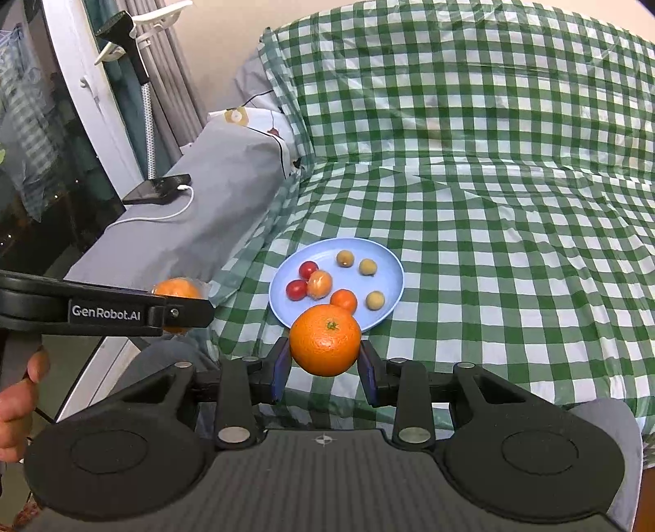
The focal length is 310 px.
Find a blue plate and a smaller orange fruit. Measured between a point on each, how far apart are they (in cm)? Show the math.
Blue plate: pixel (389, 278), depth: about 44.2 cm
Smaller orange fruit: pixel (342, 298), depth: about 40.4 cm
Gap across the image: about 7.6 cm
Depth gap = 44.2 - 40.4 = 3.8 cm
Straight-line distance = sqrt(gap across the image^2 + depth gap^2) = sqrt(7.6^2 + 3.8^2) = 8.5 cm
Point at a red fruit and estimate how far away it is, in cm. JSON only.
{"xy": [297, 289], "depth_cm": 44.3}
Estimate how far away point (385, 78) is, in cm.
62.3
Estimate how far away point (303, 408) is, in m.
0.35
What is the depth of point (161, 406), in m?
0.06
